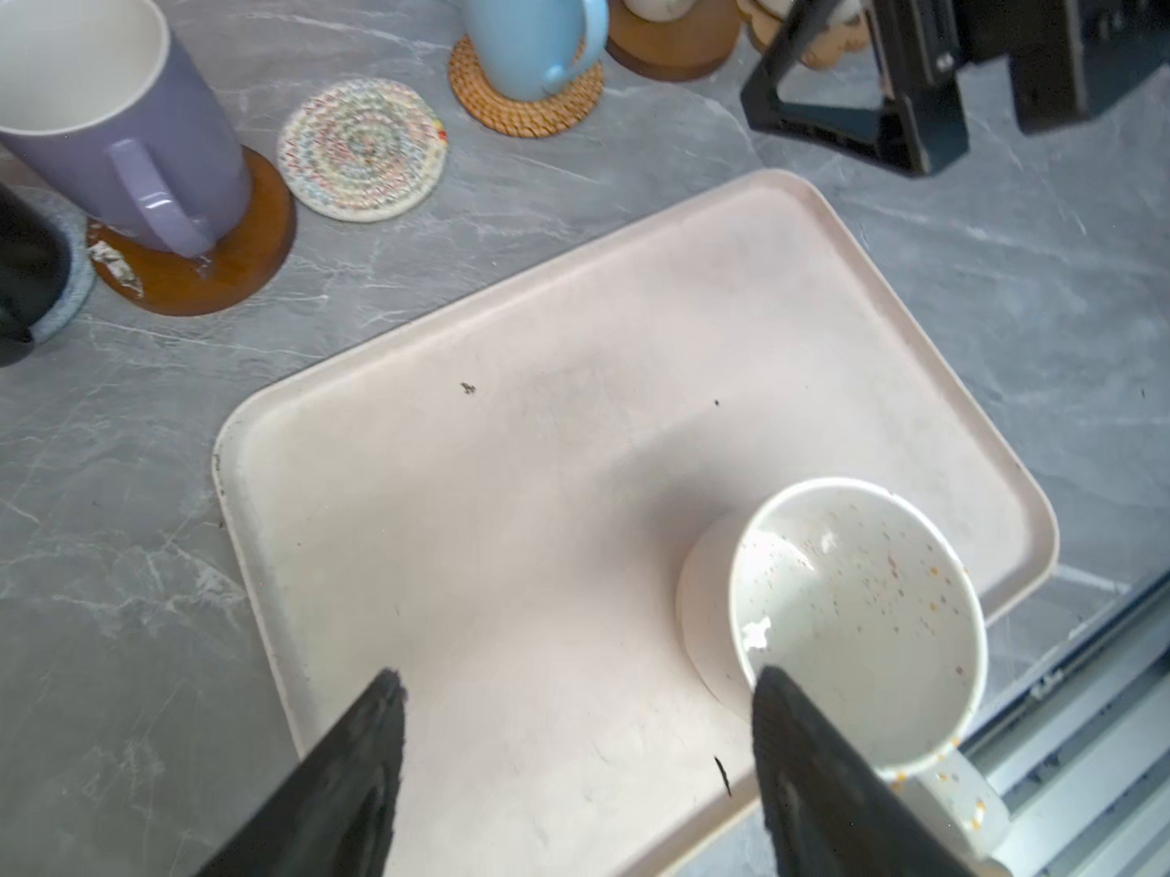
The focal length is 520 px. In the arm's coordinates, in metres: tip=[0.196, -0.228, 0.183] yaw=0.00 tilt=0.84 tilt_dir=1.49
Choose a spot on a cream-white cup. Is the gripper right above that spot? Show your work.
Cream-white cup: pixel (825, 587)
Spot straight below the gripper: (545, 652)
Gap right in the image ≈ 0.138 m
Gap up in the image ≈ 0.026 m
Image right, in the arm's axes = (cos(yaw), sin(yaw)) = (cos(0.00), sin(0.00)) = (1.000, 0.000)
Image up, in the arm's axes = (-sin(yaw), cos(yaw)) = (0.000, 1.000)
Move = gap right * image right + gap up * image up = 0.138 * (1.000, 0.000) + 0.026 * (0.000, 1.000) = (0.138, 0.026) m
New position = tip + move = (0.196, -0.228) + (0.138, 0.026) = (0.334, -0.202) m
Length of the move = sqrt(0.138^2 + 0.026^2) = 0.140 m
Lined up (within 0.02 m)? 0.140 >= 0.02, so no
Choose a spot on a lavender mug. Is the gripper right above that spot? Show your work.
Lavender mug: pixel (74, 75)
Spot straight below the gripper: (545, 652)
Gap right in the image ≈ -0.244 m
Gap up in the image ≈ 0.255 m
Image right, in the arm's axes = (cos(yaw), sin(yaw)) = (cos(0.00), sin(0.00)) = (1.000, 0.000)
Image up, in the arm's axes = (-sin(yaw), cos(yaw)) = (0.000, 1.000)
Move = gap right * image right + gap up * image up = -0.244 * (1.000, 0.000) + 0.255 * (0.000, 1.000) = (-0.244, 0.255) m
New position = tip + move = (0.196, -0.228) + (-0.244, 0.255) = (-0.048, 0.027) m
Length of the move = sqrt((-0.244)^2 + 0.255^2) = 0.353 m
Lined up (within 0.02 m)? 0.353 >= 0.02, so no
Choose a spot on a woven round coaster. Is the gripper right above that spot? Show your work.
Woven round coaster: pixel (364, 143)
Spot straight below the gripper: (545, 652)
Gap right in the image ≈ -0.121 m
Gap up in the image ≈ 0.281 m
Image right, in the arm's axes = (cos(yaw), sin(yaw)) = (cos(0.00), sin(0.00)) = (1.000, 0.000)
Image up, in the arm's axes = (-sin(yaw), cos(yaw)) = (0.000, 1.000)
Move = gap right * image right + gap up * image up = -0.121 * (1.000, 0.000) + 0.281 * (0.000, 1.000) = (-0.121, 0.281) m
New position = tip + move = (0.196, -0.228) + (-0.121, 0.281) = (0.075, 0.053) m
Length of the move = sqrt((-0.121)^2 + 0.281^2) = 0.306 m
Lined up (within 0.02 m)? 0.306 >= 0.02, so no
